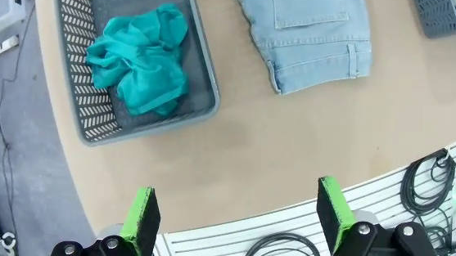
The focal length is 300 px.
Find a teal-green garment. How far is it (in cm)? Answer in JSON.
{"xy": [136, 53], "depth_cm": 39.8}
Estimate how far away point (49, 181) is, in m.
1.424
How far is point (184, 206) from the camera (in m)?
0.527
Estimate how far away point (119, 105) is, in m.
0.532
